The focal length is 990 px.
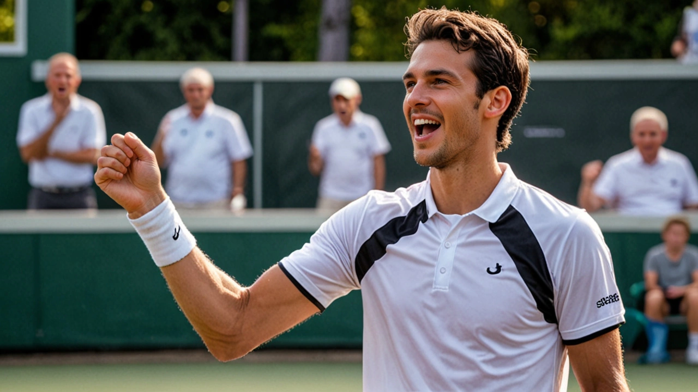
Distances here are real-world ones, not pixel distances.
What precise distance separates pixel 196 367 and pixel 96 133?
2.50 metres

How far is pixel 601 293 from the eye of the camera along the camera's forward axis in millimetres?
2752

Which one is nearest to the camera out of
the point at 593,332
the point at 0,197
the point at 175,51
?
the point at 593,332

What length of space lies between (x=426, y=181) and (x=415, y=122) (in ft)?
0.98

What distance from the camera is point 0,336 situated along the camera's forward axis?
899 cm

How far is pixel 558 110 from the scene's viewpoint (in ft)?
40.2

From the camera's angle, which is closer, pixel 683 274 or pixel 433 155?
pixel 433 155

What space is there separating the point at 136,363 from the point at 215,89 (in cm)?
438

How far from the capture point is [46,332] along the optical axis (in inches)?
356

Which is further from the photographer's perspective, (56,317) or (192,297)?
(56,317)

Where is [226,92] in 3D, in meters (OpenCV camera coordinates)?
(-1.52, -1.28, 12.27)

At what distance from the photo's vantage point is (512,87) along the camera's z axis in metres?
3.02

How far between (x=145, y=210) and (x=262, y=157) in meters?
9.49

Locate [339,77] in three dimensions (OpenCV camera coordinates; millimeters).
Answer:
(-117, -1456, 12211)

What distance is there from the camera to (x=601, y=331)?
2.75 m

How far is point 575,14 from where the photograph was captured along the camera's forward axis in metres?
26.5

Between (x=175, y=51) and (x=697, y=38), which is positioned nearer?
(x=697, y=38)

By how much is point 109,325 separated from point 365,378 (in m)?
6.55

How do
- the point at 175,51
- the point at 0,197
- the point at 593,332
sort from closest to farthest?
the point at 593,332, the point at 0,197, the point at 175,51

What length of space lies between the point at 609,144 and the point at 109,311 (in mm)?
6483

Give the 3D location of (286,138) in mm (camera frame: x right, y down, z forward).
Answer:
(-782, -714, 12344)

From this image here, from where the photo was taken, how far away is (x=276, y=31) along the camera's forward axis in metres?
27.5

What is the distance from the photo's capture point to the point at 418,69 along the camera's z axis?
290 centimetres
